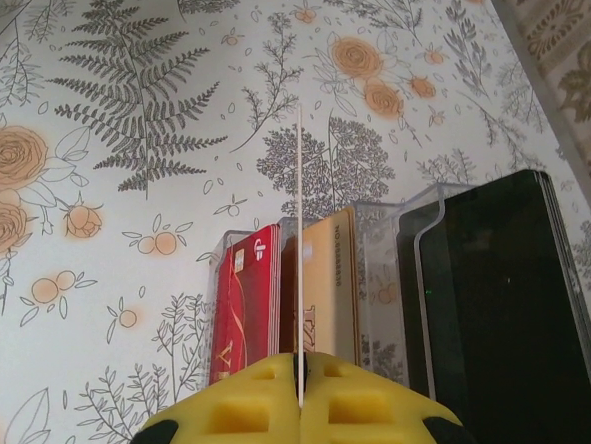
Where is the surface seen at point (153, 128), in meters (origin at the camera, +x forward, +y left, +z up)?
(0.236, 0.086, 0.057)

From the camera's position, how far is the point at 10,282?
187mm

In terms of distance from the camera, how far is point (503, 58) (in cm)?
33.4

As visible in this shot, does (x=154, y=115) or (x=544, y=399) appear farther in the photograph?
(x=154, y=115)

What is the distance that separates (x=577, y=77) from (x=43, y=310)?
425 millimetres

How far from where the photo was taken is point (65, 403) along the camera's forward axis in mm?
173

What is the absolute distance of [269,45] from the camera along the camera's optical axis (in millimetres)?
283

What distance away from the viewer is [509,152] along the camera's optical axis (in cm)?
29.2

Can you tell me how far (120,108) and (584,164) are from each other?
0.349 m

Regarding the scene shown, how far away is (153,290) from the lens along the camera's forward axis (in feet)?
0.656

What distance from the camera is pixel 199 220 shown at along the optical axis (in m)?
0.220

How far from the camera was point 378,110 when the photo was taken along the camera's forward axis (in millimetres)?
280

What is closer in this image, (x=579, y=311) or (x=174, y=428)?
(x=174, y=428)

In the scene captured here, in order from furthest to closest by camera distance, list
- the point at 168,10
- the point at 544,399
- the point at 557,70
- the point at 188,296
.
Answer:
the point at 557,70 → the point at 168,10 → the point at 188,296 → the point at 544,399

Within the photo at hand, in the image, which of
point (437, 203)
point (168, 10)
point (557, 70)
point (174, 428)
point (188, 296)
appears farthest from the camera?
point (557, 70)

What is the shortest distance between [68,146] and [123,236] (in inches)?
2.53

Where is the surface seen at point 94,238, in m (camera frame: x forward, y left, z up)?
(0.204, 0.106, -0.009)

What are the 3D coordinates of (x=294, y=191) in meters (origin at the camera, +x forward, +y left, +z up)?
(0.240, 0.001, 0.019)

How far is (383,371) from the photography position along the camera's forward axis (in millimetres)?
208

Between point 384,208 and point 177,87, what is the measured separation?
0.154 meters

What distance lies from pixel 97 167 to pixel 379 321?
0.594 ft

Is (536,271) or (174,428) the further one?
(536,271)

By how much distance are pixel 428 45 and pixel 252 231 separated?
22.3 cm
